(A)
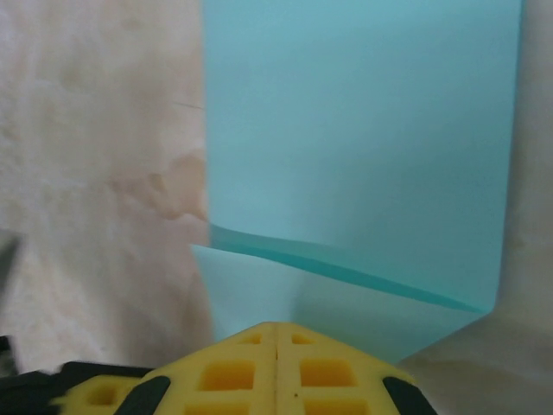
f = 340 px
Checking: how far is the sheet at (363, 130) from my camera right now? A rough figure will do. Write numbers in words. Eighty-nine millimetres
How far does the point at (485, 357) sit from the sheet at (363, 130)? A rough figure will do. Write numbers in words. Sixty-one millimetres
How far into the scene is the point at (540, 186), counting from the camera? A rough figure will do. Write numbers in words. Sixty-eight millimetres
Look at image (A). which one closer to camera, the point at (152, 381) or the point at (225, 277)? The point at (152, 381)
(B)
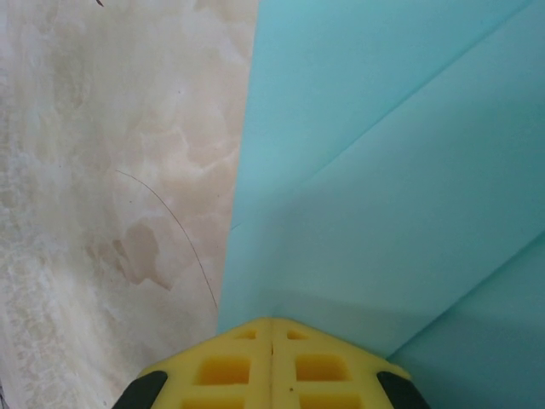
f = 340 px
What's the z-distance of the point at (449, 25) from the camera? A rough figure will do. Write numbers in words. Fifty-five millimetres
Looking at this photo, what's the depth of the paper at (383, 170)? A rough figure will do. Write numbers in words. Sixty-seven millimetres
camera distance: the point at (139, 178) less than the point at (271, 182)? No
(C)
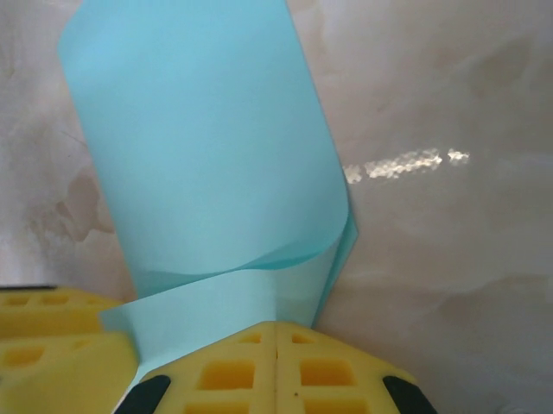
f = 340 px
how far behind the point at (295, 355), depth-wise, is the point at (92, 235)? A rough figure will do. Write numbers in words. Seventy-two millimetres
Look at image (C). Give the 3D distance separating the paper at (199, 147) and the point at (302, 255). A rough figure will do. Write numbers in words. Forty-four millimetres
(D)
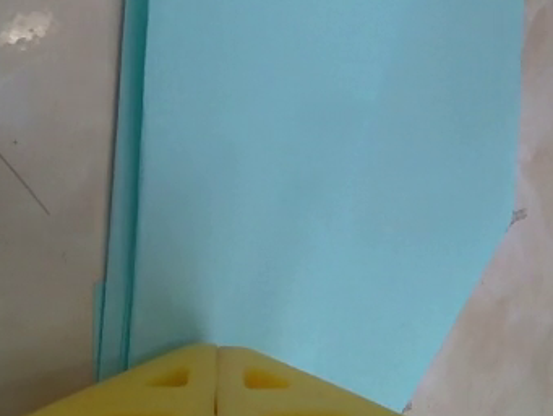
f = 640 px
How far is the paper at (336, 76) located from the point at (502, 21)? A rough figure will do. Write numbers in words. Fifty-four millimetres
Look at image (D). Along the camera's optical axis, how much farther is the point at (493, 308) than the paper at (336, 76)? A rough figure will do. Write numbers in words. Forty-nine millimetres
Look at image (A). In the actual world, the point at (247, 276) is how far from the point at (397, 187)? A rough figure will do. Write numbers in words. Sixty millimetres
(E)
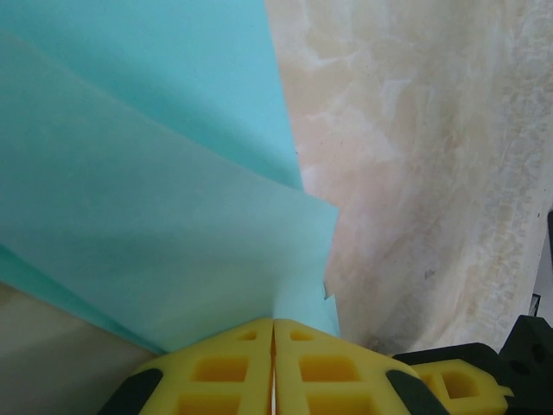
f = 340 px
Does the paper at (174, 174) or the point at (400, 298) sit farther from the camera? The point at (400, 298)
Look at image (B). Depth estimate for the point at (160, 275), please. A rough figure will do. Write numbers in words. One hundred thirty millimetres
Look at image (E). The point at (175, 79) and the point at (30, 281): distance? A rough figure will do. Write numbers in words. Forty-two millimetres
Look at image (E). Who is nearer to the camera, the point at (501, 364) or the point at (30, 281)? The point at (30, 281)
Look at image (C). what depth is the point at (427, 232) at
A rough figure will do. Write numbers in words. Seventy millimetres
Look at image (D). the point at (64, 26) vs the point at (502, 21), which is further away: The point at (502, 21)
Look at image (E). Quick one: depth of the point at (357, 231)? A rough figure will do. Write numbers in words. One hundred twenty-one millimetres
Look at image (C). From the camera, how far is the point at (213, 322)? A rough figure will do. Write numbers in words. One hundred nine millimetres
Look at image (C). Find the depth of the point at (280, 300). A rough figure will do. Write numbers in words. Ninety-two millimetres
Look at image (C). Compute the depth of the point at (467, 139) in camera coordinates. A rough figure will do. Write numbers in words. Sixty-three millimetres
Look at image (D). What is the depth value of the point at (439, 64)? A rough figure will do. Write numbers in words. One hundred twenty-five millimetres
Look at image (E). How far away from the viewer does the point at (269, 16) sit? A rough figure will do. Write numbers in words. Seventy-seven millimetres
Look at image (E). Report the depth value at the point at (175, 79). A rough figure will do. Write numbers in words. Sixty-two millimetres
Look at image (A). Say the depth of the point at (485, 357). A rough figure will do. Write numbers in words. Seventy-seven millimetres
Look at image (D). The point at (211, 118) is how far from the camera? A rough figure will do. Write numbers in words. Eighty-nine millimetres
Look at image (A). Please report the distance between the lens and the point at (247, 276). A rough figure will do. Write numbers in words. One hundred twenty millimetres
